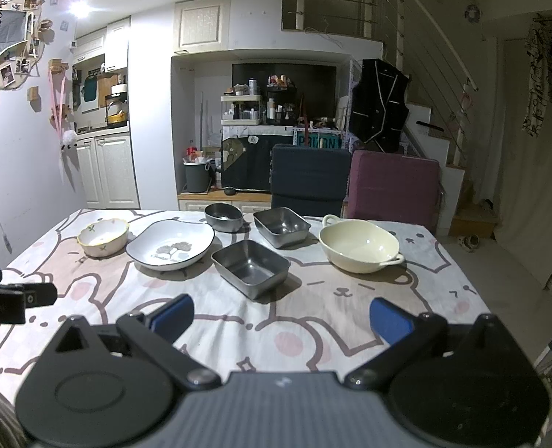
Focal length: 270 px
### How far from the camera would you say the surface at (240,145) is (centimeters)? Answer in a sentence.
From the lens, the surface at (240,145) is about 221.8 centimeters away.

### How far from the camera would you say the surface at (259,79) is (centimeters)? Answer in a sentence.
From the lens, the surface at (259,79) is about 207.7 centimeters away.

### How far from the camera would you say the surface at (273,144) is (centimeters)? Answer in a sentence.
From the lens, the surface at (273,144) is about 218.0 centimeters away.

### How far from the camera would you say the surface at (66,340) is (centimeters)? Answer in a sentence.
From the lens, the surface at (66,340) is about 6.4 centimeters away.

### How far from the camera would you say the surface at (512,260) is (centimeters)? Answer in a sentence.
From the lens, the surface at (512,260) is about 195.0 centimeters away.

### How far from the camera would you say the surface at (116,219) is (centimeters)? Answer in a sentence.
From the lens, the surface at (116,219) is about 65.0 centimeters away.

